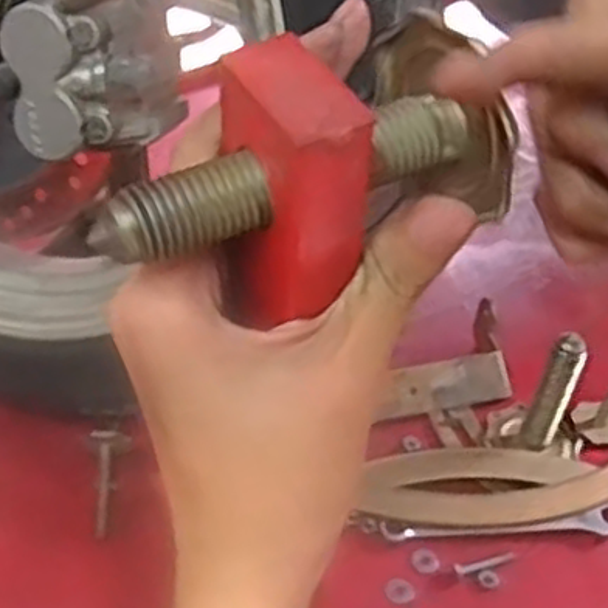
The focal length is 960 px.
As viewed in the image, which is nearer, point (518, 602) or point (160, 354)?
point (160, 354)

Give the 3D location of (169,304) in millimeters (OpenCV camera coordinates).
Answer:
(-33, 0, 233)

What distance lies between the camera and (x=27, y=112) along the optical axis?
40.4 centimetres

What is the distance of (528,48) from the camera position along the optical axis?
213mm

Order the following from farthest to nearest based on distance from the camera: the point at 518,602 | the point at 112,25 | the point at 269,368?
the point at 518,602
the point at 112,25
the point at 269,368

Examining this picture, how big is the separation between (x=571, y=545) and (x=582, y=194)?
0.366 meters

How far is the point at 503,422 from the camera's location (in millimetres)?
621

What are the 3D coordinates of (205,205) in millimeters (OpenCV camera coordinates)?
(-23, -22, 217)

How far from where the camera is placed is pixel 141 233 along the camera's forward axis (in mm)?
211

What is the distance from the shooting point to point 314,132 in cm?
20.3

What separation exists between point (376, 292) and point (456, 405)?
409mm

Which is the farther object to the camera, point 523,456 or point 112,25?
point 523,456

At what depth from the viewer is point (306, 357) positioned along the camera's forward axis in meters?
0.237

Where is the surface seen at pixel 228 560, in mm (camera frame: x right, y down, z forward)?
(-20, 67, 248)

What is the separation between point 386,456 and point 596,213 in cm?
35.8

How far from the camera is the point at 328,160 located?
0.206 m

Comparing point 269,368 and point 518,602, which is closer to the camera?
point 269,368

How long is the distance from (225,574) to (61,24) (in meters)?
0.245

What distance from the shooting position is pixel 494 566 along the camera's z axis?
551mm

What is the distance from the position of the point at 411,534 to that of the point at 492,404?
0.367ft

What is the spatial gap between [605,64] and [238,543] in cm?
14.3

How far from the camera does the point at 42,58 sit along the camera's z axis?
39.3 cm

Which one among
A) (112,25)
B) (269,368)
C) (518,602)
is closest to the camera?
(269,368)
